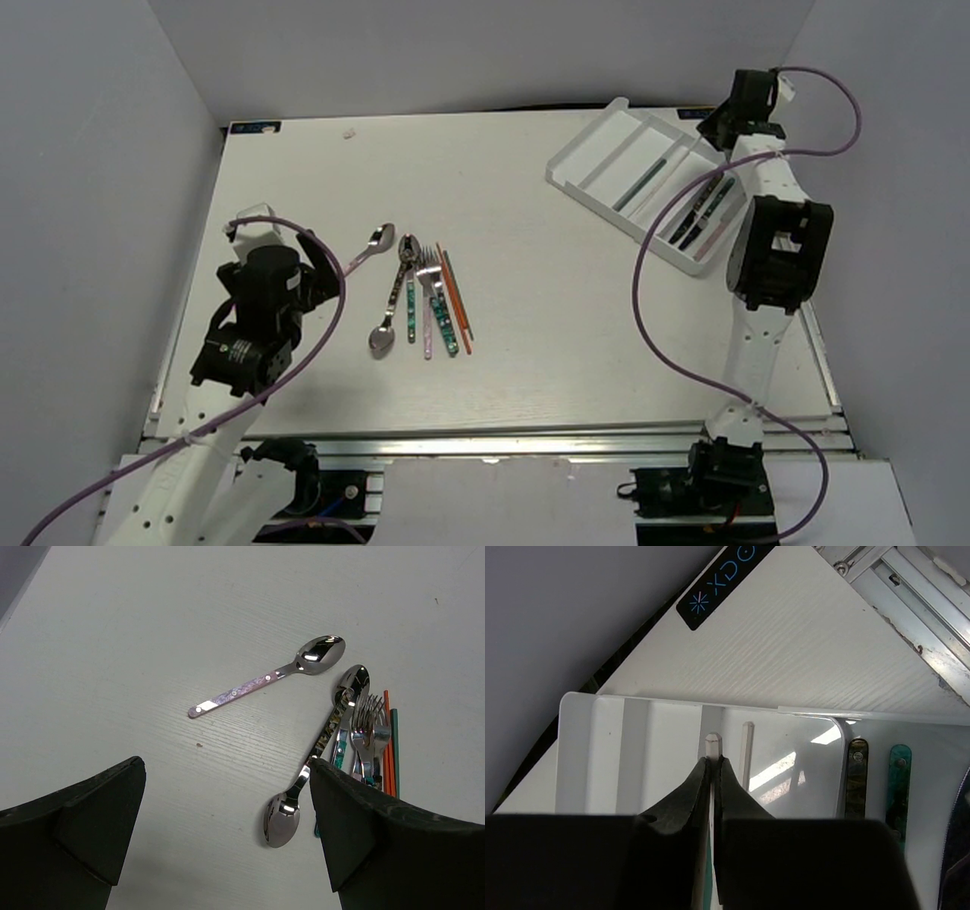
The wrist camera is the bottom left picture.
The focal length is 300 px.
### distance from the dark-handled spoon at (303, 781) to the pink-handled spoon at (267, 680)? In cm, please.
Looks like 12.7 centimetres.

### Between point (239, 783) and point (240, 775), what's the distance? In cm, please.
I get 0.9 centimetres.

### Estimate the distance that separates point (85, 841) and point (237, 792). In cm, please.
They're about 25.1 centimetres apart.

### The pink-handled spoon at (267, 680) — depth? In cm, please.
Maybe 36.0 centimetres.

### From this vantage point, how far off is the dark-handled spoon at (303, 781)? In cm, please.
34.4 centimetres or so.

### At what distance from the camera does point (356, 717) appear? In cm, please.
Roughly 36.3 centimetres from the viewpoint.

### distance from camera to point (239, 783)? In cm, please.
Roughly 33.9 centimetres.

